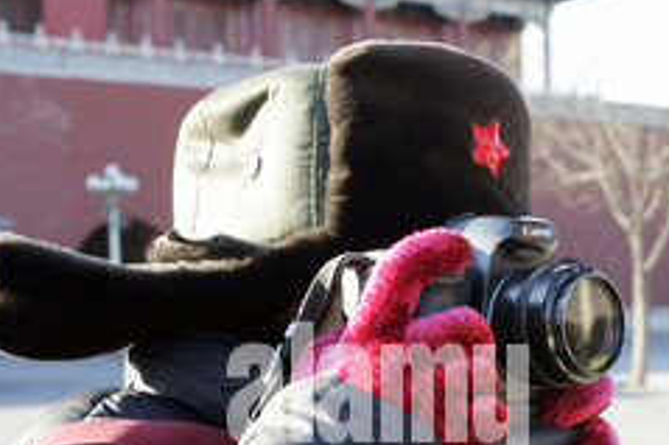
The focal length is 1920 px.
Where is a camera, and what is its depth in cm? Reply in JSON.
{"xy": [522, 323], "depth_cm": 106.2}
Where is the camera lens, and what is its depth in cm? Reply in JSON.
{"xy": [558, 323], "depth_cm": 105.9}
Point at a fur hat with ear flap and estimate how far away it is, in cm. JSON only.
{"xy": [275, 200], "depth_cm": 117.8}
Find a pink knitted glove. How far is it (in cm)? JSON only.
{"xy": [421, 345], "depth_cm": 101.7}
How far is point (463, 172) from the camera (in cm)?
120.0
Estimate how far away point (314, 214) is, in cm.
117.2
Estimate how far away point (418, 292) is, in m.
1.027
